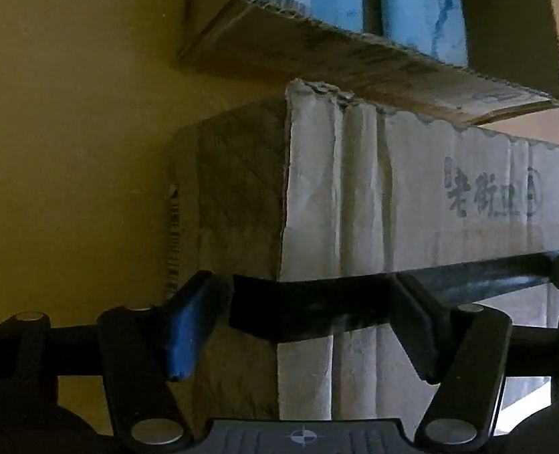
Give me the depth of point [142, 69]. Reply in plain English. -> Point [142, 69] appears at a camera distance of 21.3 cm.
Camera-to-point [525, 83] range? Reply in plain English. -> The scene depth at point [525, 83] is 28.7 cm.
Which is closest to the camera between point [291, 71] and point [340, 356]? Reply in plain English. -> For point [291, 71] versus point [340, 356], closer to the camera is point [340, 356].
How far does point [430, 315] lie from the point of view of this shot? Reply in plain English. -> Relative to the camera, point [430, 315] sits at a depth of 10.6 cm.
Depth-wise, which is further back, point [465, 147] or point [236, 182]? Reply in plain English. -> Out of point [465, 147] and point [236, 182], the one further from the camera is point [465, 147].
